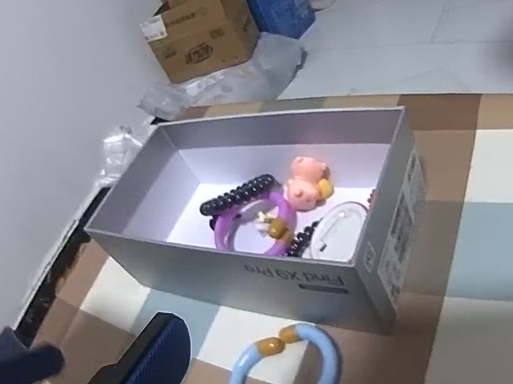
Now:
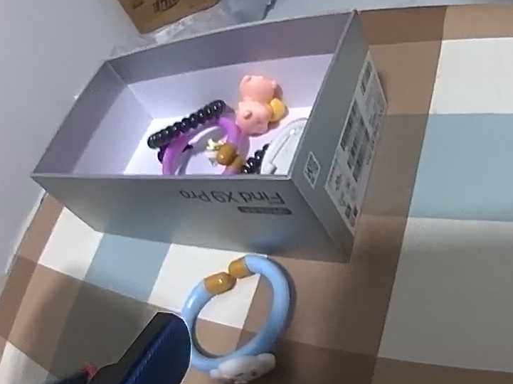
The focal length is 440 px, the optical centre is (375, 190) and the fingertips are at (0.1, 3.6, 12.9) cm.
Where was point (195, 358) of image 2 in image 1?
out of view
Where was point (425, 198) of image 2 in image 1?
[460, 279]
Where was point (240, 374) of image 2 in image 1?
out of view
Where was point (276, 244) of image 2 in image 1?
[325, 315]
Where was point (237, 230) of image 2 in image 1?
[289, 300]
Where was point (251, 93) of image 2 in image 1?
[302, 173]
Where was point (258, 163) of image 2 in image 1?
[308, 239]
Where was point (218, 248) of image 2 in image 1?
[269, 314]
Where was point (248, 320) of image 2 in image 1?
[297, 381]
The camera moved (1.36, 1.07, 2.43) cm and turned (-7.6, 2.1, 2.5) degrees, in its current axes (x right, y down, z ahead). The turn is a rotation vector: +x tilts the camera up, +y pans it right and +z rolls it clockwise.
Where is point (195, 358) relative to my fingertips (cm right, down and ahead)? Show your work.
Match in image 1: out of view, so can't triangulate
Depth ≈ 16.7 cm
Right of the camera ≈ -7.7 cm
Down from the camera ≈ 7.2 cm
Offset = (right, down, depth) − fingertips = (-7.7, 7.2, 16.7) − (0.1, 3.6, 12.9) = (-7.8, 3.6, 3.8) cm
Would closing now pinch that exact spot? no
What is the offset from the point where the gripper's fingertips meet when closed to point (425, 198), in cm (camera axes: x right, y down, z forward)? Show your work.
Match in image 1: (460, 279)
Lens distortion: too large to triangulate
Depth ≈ 19.4 cm
Right of the camera = (x − centre x) × depth / focal length = (425 − 375) × 19.4 / 440 = 2.2 cm
Down from the camera = (y − centre y) × depth / focal length = (198 − 190) × 19.4 / 440 = 0.4 cm
Offset = (right, down, depth) − fingertips = (2.2, 0.4, 19.4) − (0.1, 3.6, 12.9) = (2.1, -3.2, 6.5) cm
Would closing now pinch that exact spot? no
